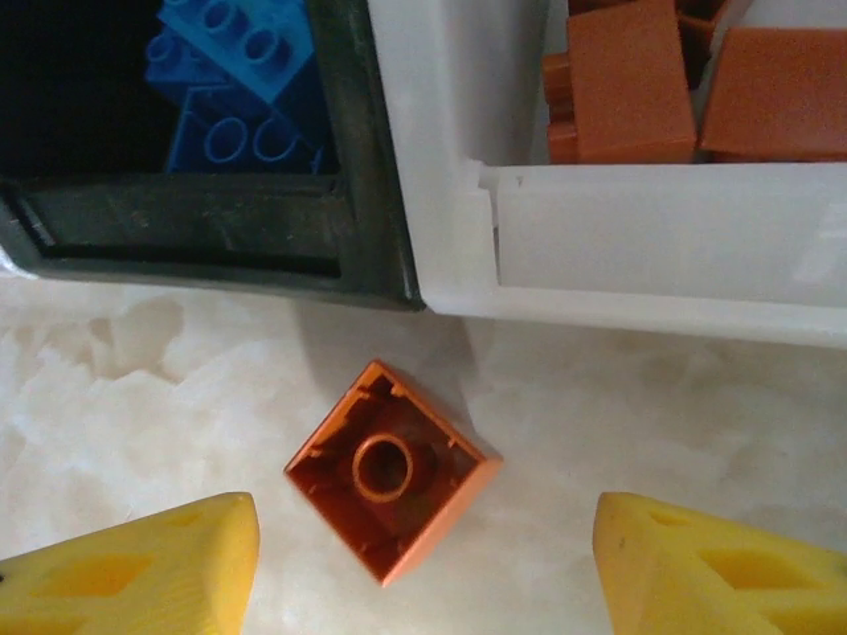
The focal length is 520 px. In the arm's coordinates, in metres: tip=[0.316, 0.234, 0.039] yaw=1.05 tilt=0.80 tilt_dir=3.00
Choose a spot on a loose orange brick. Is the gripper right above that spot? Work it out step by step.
Loose orange brick: pixel (391, 468)
Spot straight below the gripper: (442, 515)
Gap right in the image ~ -0.013 m
Gap up in the image ~ 0.009 m
Image right, in the arm's axes = (cos(yaw), sin(yaw)) = (cos(1.05), sin(1.05)) = (0.498, 0.867)
Image up, in the arm's axes = (-sin(yaw), cos(yaw)) = (-0.867, 0.498)
Move = gap right * image right + gap up * image up = -0.013 * (0.498, 0.867) + 0.009 * (-0.867, 0.498) = (-0.014, -0.007) m
Target = tip + move = (0.316, 0.234) + (-0.014, -0.007) = (0.302, 0.227) m
Distance to move = sqrt((-0.014)**2 + (-0.007)**2) = 0.016 m
Lined up (within 0.02 m)? 0.016 < 0.02, so yes
